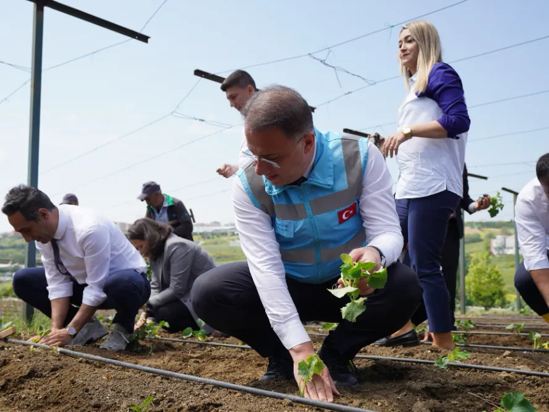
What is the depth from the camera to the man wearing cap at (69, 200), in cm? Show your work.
Opposite edges: (59, 203), (78, 204)
Actual size across the line of sight ≈ 22.3 cm
Apparent size = √((78 − 59)² + (204 − 203)²) = 19 px
Focal length ≈ 540 px
Distance from the camera = focal length × actual size ÷ apparent size = 540 × 22.3 ÷ 19 = 633.8 cm
